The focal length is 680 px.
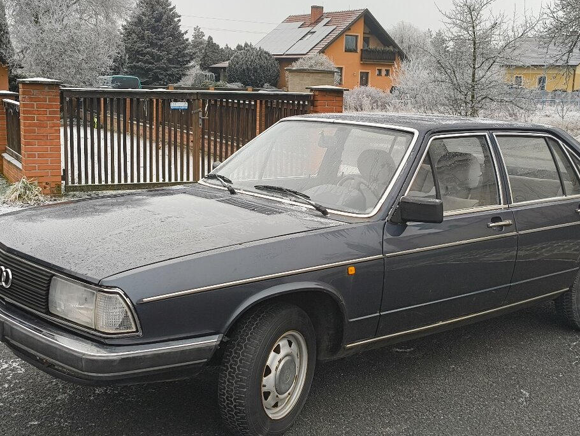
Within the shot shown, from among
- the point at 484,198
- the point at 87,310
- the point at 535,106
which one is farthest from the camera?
the point at 535,106

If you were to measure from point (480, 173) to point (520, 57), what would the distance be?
17.4 m

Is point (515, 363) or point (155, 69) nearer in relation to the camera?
point (515, 363)

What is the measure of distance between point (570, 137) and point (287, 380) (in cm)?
307

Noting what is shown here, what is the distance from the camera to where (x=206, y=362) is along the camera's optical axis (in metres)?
3.07

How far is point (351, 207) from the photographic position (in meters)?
3.80

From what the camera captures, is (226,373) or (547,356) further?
(547,356)

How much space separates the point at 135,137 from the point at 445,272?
7.25m

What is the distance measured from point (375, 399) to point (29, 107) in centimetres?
736

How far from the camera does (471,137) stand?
4.34m

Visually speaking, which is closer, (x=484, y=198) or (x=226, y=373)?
(x=226, y=373)

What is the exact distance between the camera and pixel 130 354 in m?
2.86

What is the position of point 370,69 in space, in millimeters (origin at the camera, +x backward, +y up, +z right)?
(-59560, 13209, 7142)

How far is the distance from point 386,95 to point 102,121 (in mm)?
25993

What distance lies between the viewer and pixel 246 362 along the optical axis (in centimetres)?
312

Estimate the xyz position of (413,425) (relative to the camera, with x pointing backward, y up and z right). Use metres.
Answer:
(-3.59, -1.09, 0.65)

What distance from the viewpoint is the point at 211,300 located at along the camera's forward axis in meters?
3.02

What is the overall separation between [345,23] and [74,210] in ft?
185

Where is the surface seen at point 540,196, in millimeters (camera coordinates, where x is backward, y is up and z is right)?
(-4634, 145, 1726)

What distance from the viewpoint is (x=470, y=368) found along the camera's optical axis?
4.36 meters

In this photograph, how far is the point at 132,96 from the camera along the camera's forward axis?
33.9 ft

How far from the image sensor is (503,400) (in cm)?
393

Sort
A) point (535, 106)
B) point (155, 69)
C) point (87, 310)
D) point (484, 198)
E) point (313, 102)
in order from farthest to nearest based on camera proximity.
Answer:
1. point (155, 69)
2. point (535, 106)
3. point (313, 102)
4. point (484, 198)
5. point (87, 310)
